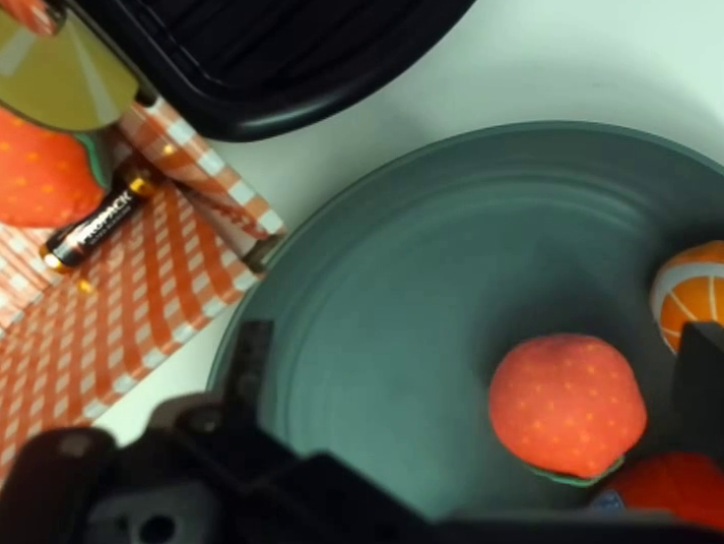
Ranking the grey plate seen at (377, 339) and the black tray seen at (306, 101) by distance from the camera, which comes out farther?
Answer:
grey plate
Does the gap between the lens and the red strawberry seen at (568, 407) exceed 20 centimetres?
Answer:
yes
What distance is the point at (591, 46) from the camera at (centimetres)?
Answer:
28.4
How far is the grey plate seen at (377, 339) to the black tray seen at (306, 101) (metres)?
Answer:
0.101
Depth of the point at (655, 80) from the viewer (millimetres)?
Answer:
291
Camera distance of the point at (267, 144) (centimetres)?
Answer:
27.9
